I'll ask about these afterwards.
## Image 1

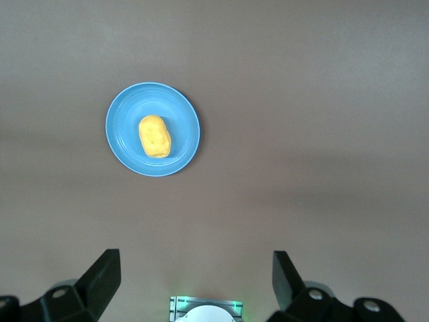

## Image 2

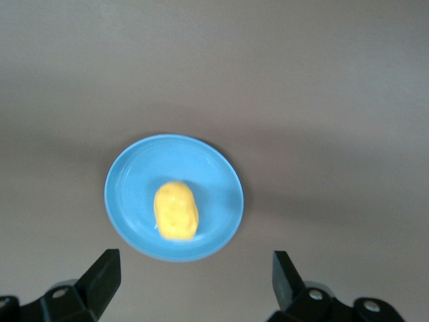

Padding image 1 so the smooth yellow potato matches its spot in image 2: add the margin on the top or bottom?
top
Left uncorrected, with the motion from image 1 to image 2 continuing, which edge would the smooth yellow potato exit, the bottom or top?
bottom
